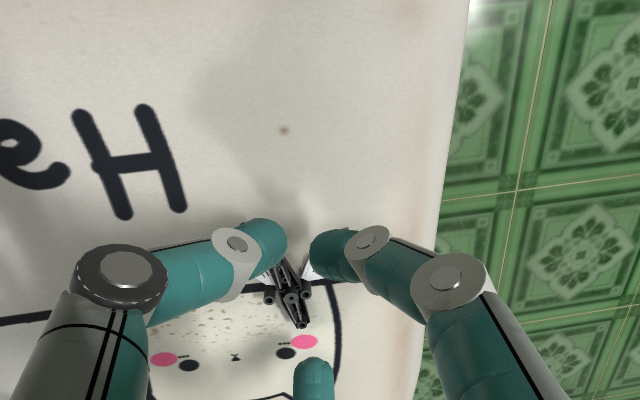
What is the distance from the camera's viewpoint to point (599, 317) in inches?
28.13

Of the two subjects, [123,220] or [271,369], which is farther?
[271,369]

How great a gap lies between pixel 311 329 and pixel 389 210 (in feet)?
0.249

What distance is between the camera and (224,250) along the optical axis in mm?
98

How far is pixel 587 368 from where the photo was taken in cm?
78.5

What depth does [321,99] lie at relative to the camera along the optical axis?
13.3 cm

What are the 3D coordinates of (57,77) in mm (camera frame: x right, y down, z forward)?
(-91, -42, 121)

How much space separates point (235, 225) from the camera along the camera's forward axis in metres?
0.154

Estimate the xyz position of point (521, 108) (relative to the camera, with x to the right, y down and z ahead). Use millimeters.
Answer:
(286, -130, 496)

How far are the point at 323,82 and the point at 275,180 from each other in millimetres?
44

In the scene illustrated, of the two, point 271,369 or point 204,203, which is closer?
point 204,203

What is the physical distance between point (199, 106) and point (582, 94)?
0.570 meters

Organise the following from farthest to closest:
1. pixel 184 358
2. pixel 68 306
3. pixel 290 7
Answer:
pixel 184 358 > pixel 290 7 > pixel 68 306

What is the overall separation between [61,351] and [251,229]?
6.2 cm

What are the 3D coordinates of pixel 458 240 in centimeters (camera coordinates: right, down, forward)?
(23.1, 6.8, 58.3)

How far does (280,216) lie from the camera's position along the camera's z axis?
0.153 metres

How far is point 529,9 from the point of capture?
17.31 inches

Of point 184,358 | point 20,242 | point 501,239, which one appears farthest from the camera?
point 501,239

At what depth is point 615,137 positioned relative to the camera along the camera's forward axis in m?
0.536

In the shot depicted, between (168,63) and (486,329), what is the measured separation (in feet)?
0.411

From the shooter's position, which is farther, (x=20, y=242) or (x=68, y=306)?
(x=20, y=242)

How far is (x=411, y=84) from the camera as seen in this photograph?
0.466 feet

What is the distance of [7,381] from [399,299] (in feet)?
0.684
